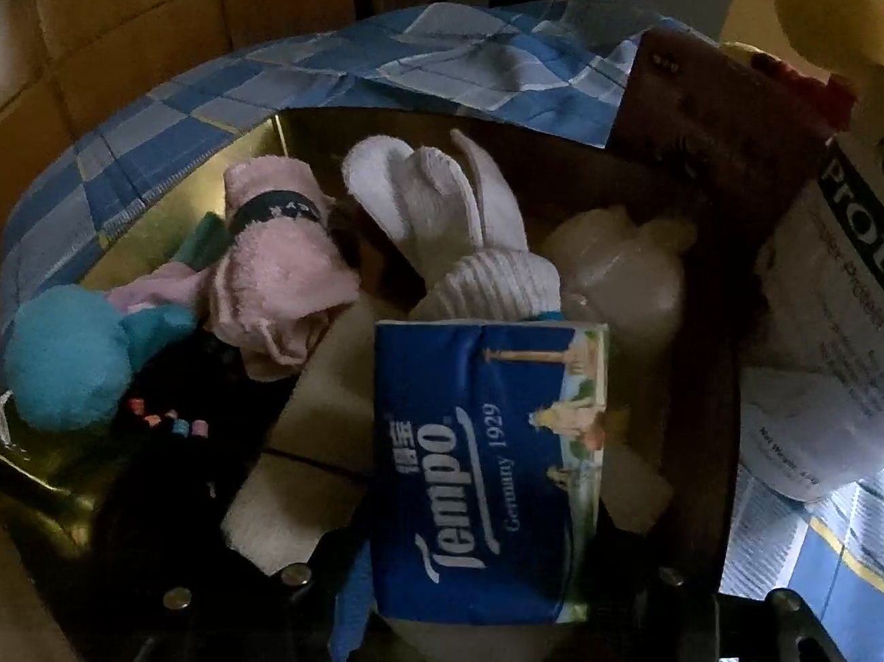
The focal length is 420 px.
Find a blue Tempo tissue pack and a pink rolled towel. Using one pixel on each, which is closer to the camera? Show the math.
Blue Tempo tissue pack: pixel (490, 472), depth ~ 9.1 cm
Pink rolled towel: pixel (272, 261), depth ~ 12.5 cm
Compare the depths: 9.1 < 12.5
Closer: blue Tempo tissue pack
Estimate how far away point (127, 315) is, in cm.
12.2
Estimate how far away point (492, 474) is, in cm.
9.1
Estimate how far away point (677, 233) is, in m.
0.16
